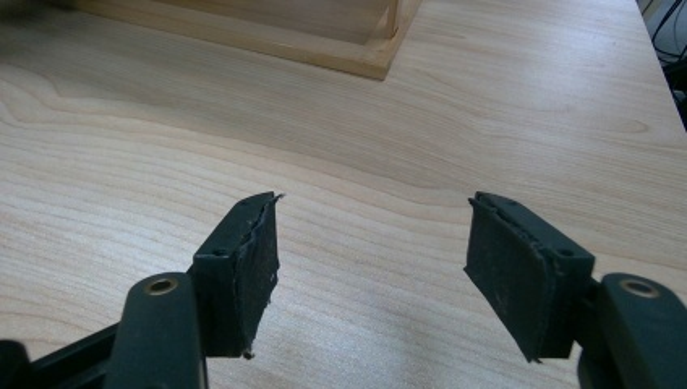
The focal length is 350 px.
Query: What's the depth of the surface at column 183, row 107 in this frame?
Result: approx. 19.7 cm
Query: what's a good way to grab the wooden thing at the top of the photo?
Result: pinch it by its wooden edge
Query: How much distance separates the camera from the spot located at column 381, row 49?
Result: approx. 22.5 cm
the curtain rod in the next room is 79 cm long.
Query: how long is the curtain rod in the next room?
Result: 79 cm
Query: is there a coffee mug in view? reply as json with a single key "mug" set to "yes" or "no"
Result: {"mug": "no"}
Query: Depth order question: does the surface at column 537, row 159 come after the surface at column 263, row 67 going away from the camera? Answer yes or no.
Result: no
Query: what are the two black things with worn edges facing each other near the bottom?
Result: gripper fingers
